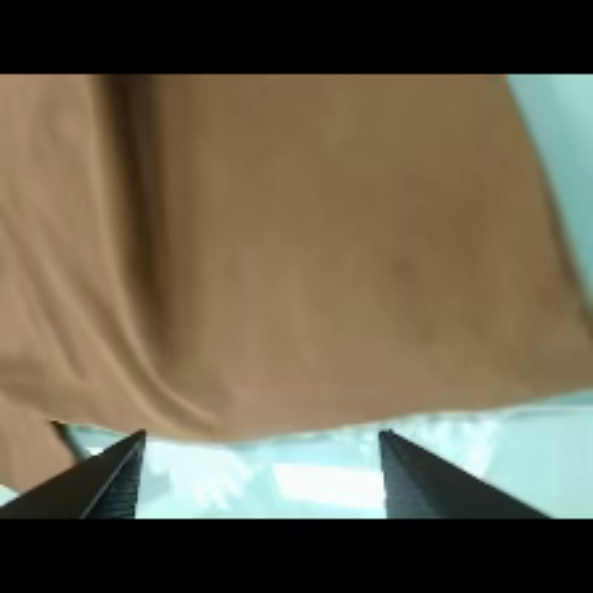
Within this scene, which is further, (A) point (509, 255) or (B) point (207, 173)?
(B) point (207, 173)

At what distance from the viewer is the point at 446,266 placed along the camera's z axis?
19.3cm

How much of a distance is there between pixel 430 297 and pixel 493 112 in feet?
0.201

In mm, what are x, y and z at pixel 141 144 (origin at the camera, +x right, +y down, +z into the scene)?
(-52, -83, 271)

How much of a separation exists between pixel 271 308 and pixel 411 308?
6.6 centimetres

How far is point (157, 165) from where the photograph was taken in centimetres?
26.8

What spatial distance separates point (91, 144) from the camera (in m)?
0.284

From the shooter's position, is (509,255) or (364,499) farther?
(364,499)

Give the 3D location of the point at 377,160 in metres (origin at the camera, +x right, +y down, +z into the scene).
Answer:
(0.038, -0.054, 0.194)

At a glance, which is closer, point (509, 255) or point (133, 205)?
point (509, 255)

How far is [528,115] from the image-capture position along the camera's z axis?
159mm

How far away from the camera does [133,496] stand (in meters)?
0.182

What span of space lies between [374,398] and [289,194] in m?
0.085

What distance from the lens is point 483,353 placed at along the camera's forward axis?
7.72 inches

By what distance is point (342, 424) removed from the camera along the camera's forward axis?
0.254 meters

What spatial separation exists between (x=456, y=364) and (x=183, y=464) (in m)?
0.204

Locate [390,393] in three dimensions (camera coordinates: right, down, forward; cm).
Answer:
(5.0, 2.4, 23.0)

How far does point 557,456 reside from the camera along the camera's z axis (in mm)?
194

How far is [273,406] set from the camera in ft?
0.914

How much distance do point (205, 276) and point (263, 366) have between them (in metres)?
0.049
